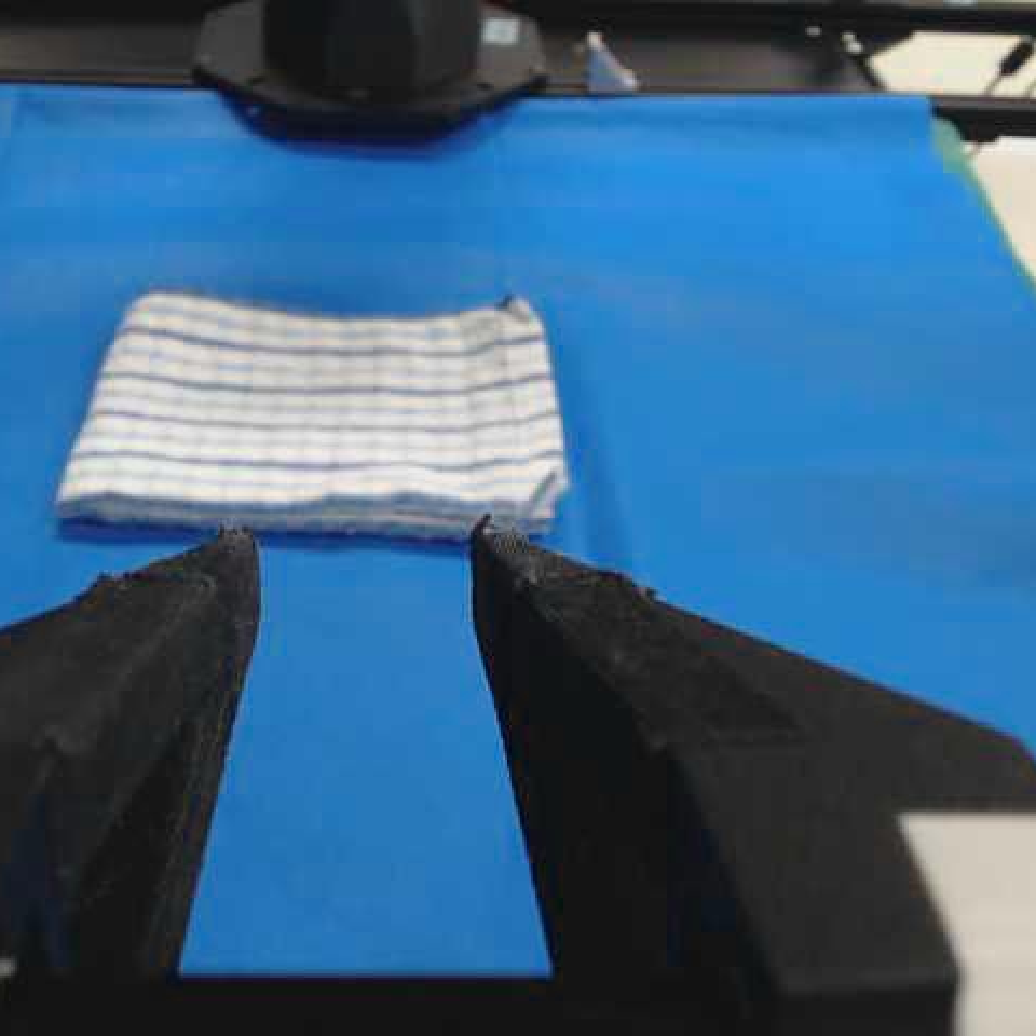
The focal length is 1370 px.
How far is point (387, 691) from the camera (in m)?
0.448
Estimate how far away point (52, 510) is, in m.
0.515
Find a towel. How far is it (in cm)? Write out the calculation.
Location: (234, 415)
Endpoints: (88, 410), (559, 419)
Size in pixels = √((559 − 88)² + (419 − 410)²) = 471 px
Physical size ≈ 18.5 cm
Distance = focal length × physical size / size in pixels = 1370 × 18.5 / 471 = 53.8 cm
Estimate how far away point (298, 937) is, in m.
0.377
